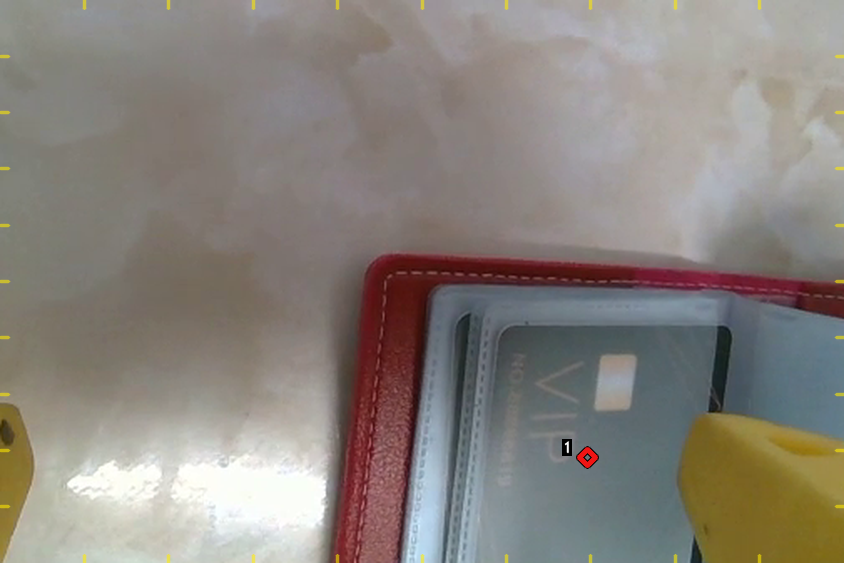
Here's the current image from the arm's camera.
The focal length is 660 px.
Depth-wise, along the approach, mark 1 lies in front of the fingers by two centimetres.
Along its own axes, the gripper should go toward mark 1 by four centimetres to the right and three centimetres down.
